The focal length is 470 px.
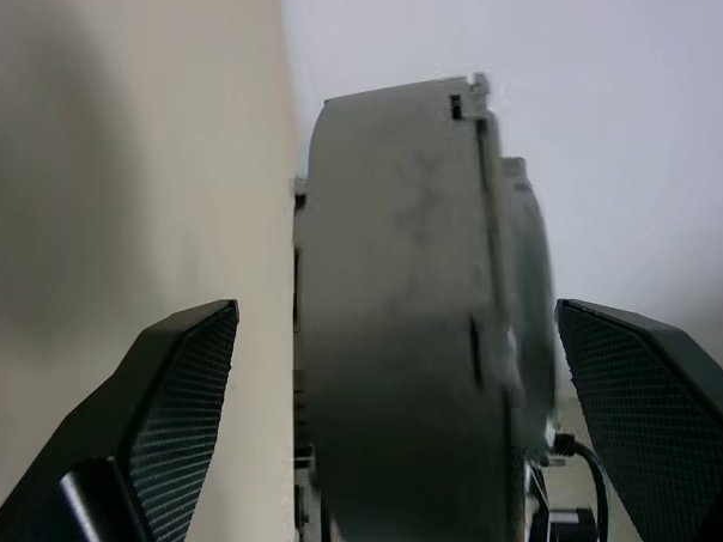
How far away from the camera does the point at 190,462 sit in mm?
76

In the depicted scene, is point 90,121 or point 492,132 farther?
point 90,121

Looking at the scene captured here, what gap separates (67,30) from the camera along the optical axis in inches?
5.78

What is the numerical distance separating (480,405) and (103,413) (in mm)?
54

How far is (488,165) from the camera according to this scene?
0.083m

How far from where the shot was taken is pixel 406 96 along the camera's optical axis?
0.094 meters

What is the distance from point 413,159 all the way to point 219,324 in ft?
0.163

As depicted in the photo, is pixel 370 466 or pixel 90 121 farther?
pixel 90 121

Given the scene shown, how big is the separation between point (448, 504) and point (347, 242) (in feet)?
0.153

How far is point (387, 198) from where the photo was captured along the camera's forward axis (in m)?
0.083

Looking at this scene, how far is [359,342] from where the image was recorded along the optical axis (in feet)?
0.251

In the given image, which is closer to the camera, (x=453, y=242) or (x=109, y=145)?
(x=453, y=242)

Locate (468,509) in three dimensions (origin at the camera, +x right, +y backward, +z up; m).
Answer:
(0.017, -0.076, -0.039)

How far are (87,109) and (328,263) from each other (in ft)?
0.415

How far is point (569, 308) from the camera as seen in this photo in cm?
10.1

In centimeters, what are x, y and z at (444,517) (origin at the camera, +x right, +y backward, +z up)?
(1.4, -7.7, -4.1)

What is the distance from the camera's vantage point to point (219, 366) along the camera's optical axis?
0.095 m

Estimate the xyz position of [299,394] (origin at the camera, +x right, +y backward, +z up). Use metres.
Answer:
(-0.010, -0.076, -0.020)

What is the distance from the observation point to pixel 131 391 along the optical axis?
0.210 ft

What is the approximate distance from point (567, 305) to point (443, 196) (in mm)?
42

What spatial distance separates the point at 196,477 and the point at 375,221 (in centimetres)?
5.3
